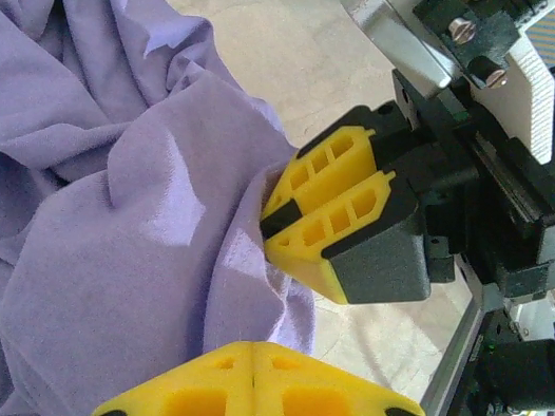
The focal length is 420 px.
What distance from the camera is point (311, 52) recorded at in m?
0.426

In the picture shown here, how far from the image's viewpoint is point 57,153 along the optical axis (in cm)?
14.7

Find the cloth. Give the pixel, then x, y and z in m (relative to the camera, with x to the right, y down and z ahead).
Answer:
[77, 218], at (-0.060, 0.003, 0.121)

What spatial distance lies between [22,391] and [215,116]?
12.4 cm

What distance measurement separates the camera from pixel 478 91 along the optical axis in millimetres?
150

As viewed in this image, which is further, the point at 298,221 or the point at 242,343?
the point at 298,221

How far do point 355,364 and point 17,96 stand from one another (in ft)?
0.893

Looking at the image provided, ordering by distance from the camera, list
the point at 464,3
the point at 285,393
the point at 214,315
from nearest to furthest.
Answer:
the point at 285,393
the point at 464,3
the point at 214,315

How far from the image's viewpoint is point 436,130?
0.502 ft

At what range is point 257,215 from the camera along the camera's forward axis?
0.164 meters

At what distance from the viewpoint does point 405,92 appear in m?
0.173

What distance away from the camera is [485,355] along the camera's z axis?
0.422 metres

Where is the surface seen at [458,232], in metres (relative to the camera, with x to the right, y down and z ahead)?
(0.067, 0.009, 0.158)

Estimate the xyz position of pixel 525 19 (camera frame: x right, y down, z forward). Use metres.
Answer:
(0.063, -0.048, 0.108)

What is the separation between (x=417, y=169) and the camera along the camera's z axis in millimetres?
146

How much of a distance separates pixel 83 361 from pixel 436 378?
13.42 inches

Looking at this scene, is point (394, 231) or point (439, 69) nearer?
point (439, 69)

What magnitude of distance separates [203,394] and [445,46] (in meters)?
0.101
